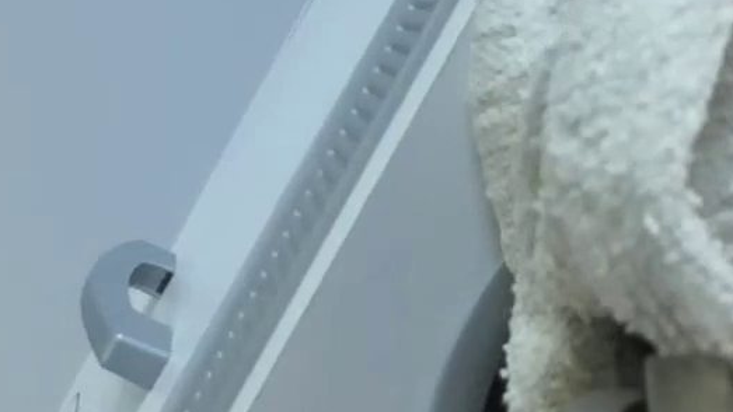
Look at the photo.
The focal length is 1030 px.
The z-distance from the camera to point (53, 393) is 62.2cm.
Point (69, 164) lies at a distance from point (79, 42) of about 6.7cm.
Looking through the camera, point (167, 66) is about 59.2cm away.
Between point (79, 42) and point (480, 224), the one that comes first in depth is point (480, 224).
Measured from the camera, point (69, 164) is 59.9cm away.
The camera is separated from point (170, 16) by 58.8cm.
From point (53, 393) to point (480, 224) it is 49.5cm.
